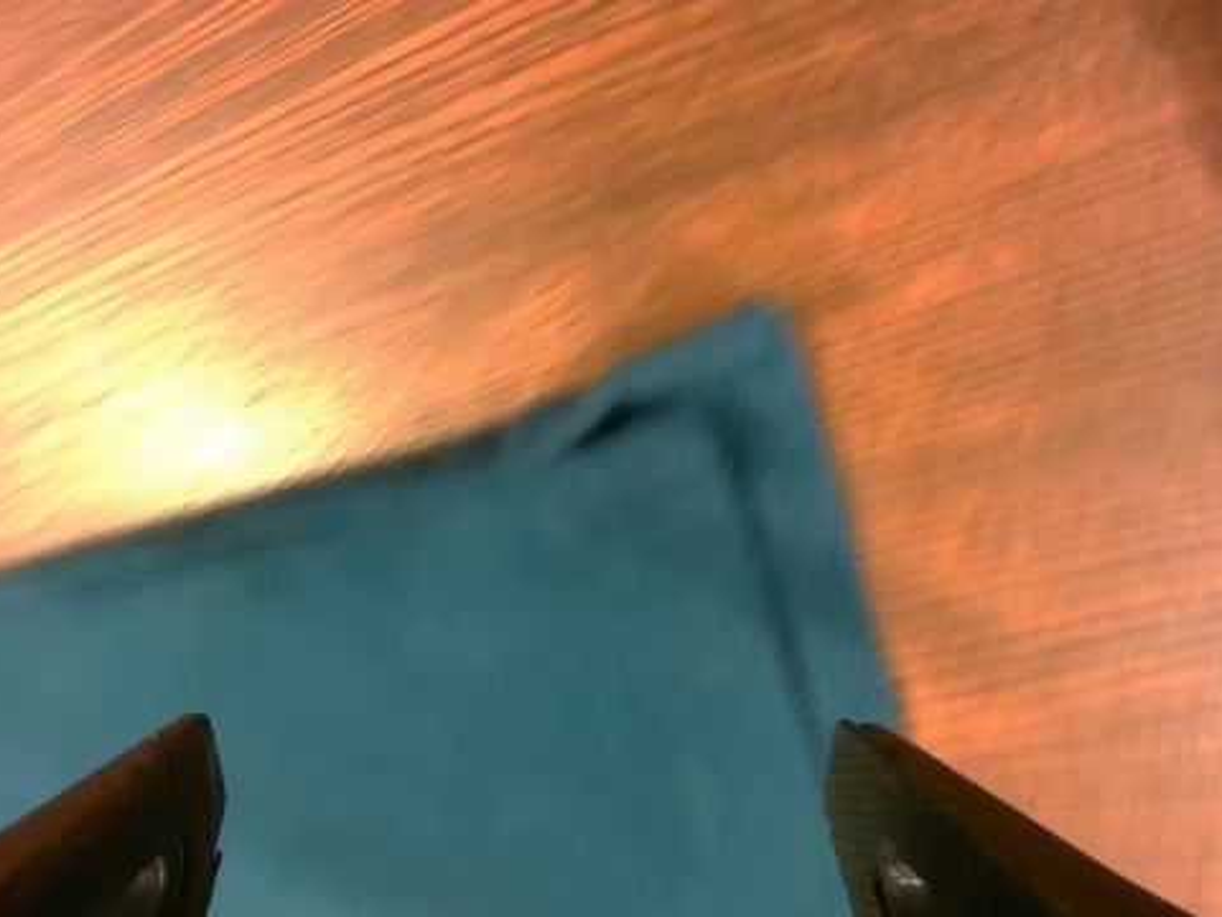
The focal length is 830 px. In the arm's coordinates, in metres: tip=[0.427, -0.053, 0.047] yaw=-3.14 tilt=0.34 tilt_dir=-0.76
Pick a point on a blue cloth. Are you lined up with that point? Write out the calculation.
Blue cloth: at (512, 640)
Spot straight below the gripper: (623, 585)
Offset right in the image: about -0.021 m
Offset up in the image: about -0.013 m
Image right, in the arm's axes = (cos(yaw), sin(yaw)) = (cos(-3.14), sin(-3.14)) = (-1.000, -0.002)
Image up, in the arm's axes = (-sin(yaw), cos(yaw)) = (0.002, -1.000)
Move = offset right * image right + offset up * image up = -0.021 * (-1.000, -0.002) + (-0.013) * (0.002, -1.000) = (0.021, 0.013) m
Goal = tip + move = (0.427, -0.053) + (0.021, 0.013) = (0.448, -0.040) m
Distance to move = sqrt(0.021^2 + 0.013^2) = 0.025 m
Lined up (within 0.02 m)? 0.025 >= 0.02, so no
